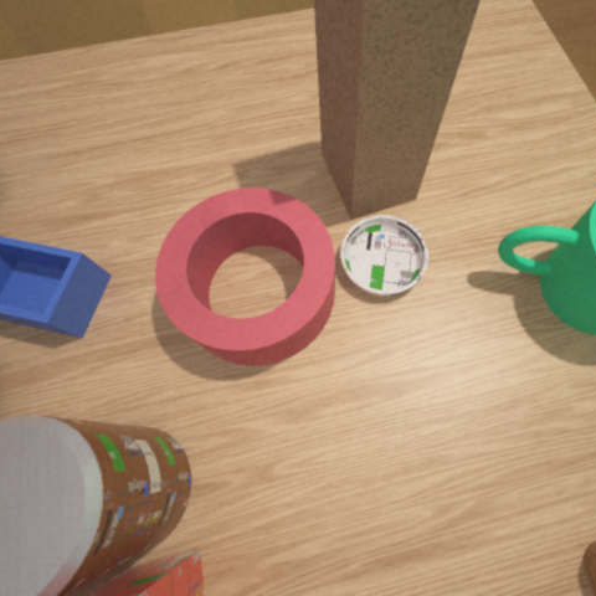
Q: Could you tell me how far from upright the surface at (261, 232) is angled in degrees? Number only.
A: 0
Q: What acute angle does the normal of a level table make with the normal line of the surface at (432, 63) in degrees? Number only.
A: 90
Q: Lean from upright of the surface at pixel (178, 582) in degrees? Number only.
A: 0
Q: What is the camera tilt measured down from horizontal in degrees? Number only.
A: 68
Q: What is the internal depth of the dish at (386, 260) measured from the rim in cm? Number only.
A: 1.3
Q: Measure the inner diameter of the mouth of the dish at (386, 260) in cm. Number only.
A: 6.1
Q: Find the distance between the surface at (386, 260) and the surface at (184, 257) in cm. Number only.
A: 14.7
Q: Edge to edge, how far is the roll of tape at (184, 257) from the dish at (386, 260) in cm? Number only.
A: 0.7
